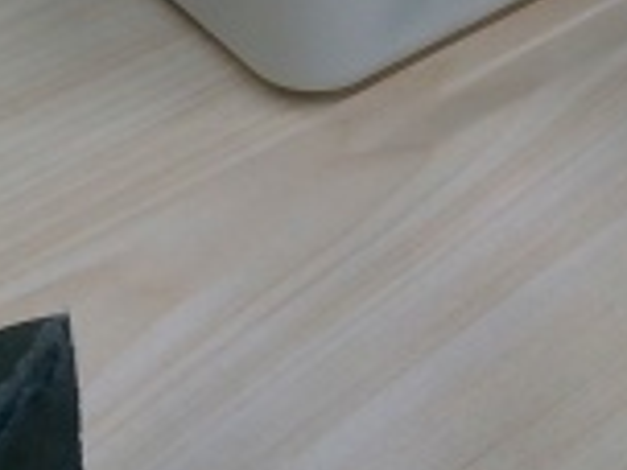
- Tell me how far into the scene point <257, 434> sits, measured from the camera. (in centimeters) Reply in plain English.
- It's about 18.8 cm away.
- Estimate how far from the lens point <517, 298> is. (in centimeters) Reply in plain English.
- Maybe 21.3 cm.
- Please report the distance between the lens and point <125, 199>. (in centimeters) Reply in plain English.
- It's 23.2 cm away.
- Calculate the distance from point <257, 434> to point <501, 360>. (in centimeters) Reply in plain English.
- About 5.8 cm, straight-line.
